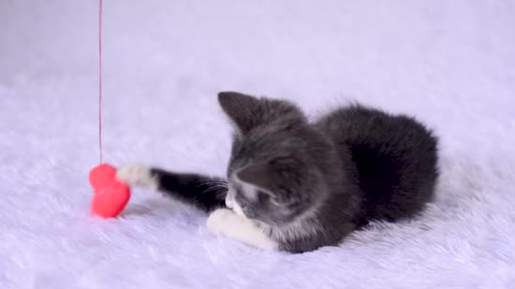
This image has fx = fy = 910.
- Can you tell how far the red heart toy is from the camera?
- 59.2 cm
- Depth reading at the kitten near column 306, row 173?
- 52.7 cm
- Depth to the point at column 427, row 153, please.
- 62.5 cm
- What's the spatial distance between the kitten near column 306, row 173 and the red heart toy near column 108, row 192?
- 14.3 cm
- What depth does the camera see the point at column 286, row 151 at?
- 52.8 cm
- Find the distance between the point at column 300, row 191 and the point at column 286, row 151.
- 2.4 cm
